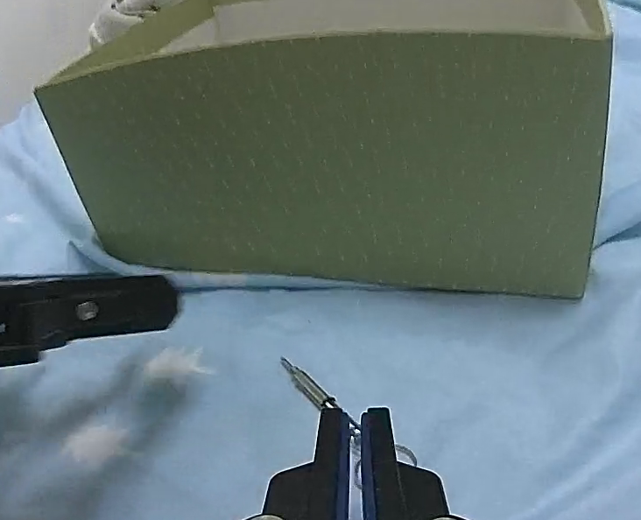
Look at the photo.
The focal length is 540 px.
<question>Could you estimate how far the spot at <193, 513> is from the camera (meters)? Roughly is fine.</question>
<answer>0.16 meters</answer>
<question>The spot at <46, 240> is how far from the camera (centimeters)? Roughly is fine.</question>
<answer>34 centimeters</answer>
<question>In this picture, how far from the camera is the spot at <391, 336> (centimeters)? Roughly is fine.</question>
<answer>20 centimeters</answer>
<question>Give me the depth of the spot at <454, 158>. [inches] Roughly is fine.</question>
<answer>7 inches</answer>
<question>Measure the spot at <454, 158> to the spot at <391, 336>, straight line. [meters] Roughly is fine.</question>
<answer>0.07 meters</answer>
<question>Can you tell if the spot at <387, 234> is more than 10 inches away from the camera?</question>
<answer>no</answer>
